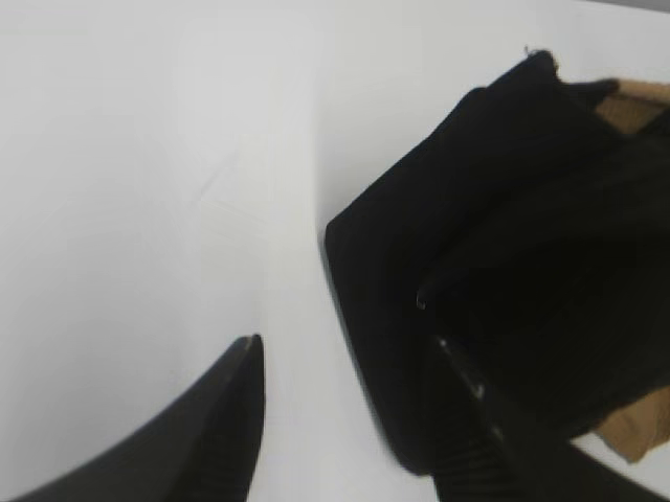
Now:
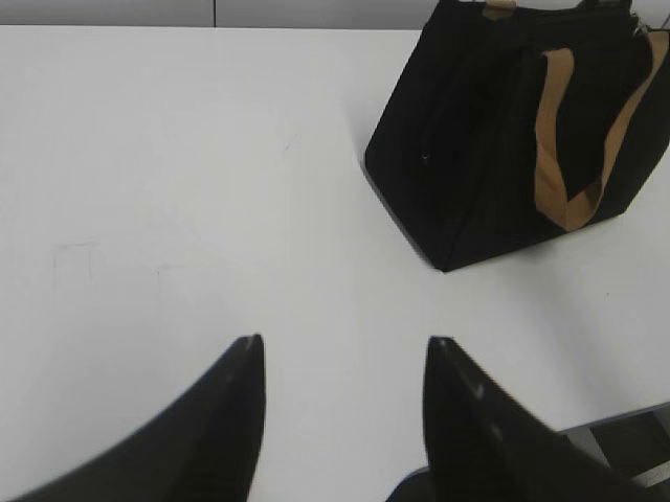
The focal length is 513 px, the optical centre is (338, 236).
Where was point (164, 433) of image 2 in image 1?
on the gripper
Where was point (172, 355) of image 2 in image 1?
out of view
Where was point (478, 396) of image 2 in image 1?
on the gripper
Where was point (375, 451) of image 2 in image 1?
out of view
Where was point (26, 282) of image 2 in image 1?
out of view
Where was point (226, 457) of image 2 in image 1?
on the gripper
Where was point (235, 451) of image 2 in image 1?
on the gripper
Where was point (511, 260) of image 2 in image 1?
hidden
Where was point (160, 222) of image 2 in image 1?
out of view
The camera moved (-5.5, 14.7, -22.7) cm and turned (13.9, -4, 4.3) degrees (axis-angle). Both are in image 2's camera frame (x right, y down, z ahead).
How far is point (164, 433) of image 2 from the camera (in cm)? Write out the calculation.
Same point in image 1: it moves with the camera, so can't triangulate
Depth ≈ 7.7 cm
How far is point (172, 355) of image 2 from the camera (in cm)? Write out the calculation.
Same point in image 1: out of view, so can't triangulate
Depth ≈ 33.7 cm
